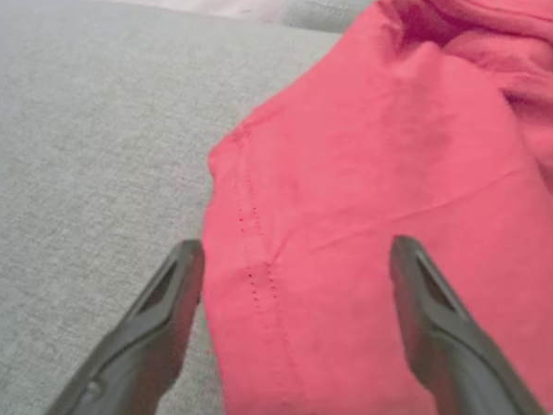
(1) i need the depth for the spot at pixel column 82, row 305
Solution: It's about 152 mm away.
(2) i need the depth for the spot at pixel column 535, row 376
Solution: It's about 110 mm away.
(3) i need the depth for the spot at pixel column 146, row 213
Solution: It's about 182 mm away.
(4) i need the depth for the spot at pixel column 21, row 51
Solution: It's about 300 mm away.
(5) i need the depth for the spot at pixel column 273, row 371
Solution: It's about 109 mm away.
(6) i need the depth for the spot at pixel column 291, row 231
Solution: It's about 129 mm away.
